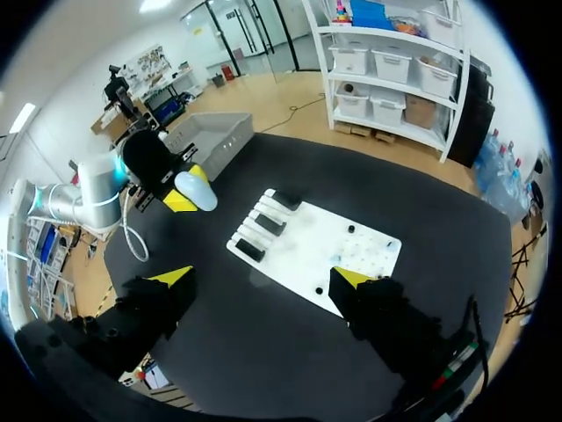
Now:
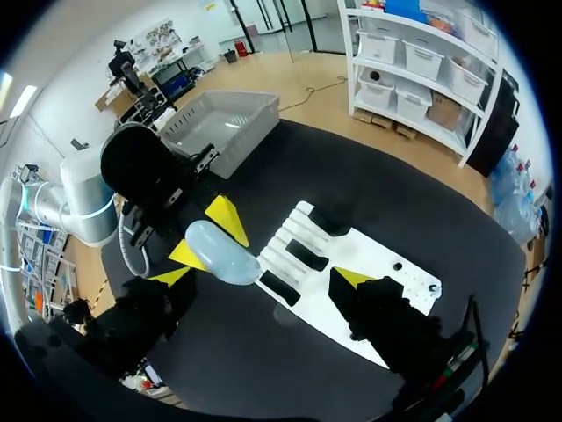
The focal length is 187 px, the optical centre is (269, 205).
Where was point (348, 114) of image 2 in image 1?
[329, 128]
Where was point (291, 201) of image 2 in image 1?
[261, 190]
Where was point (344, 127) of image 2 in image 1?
[324, 138]
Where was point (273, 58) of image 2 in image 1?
[258, 80]
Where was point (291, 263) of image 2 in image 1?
[261, 234]
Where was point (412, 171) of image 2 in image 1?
[365, 157]
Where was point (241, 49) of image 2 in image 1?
[228, 73]
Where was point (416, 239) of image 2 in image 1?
[370, 208]
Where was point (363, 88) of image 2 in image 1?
[340, 101]
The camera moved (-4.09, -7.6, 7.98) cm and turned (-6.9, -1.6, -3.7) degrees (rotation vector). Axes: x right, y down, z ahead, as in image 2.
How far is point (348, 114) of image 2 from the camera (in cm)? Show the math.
In image 1: (329, 128)
Lens distortion: too large to triangulate
Depth ~ 145.4 cm
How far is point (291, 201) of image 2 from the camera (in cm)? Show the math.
In image 1: (261, 190)
Lens distortion: small
Without the rotation = (261, 190) rotated by (6.9, 1.6, 3.7) degrees = (268, 167)
Disparity in y = 167 - 201 = -34 px
Pixels from centre = 167 - 205 = -38 px
Depth = (focal length * move down - pixels from centre * move ahead) / disparity = (187 * (-7.6) - (-38) * 7.98) / (-34) = (-1421.2 - (-303.24)) / (-34) = -1117.96 / (-34) = 32.9 cm
